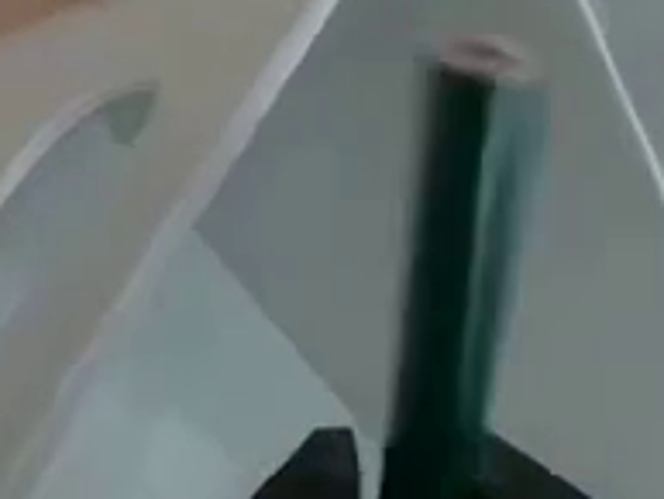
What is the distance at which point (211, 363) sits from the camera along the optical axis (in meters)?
0.195

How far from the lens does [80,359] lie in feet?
0.260

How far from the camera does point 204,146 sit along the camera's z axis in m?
0.087

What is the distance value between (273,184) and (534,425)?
0.183 ft

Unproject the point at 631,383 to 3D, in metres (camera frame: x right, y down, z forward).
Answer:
(0.043, 0.019, 0.161)

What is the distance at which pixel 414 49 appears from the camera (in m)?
0.138

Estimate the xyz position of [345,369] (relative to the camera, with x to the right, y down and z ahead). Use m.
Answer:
(0.002, 0.023, 0.211)

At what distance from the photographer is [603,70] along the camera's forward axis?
5.07 inches

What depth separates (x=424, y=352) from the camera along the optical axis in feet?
0.273

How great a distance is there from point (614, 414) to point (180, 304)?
7.3cm

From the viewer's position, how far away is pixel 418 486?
3.40 inches

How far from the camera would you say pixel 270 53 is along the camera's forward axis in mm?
91
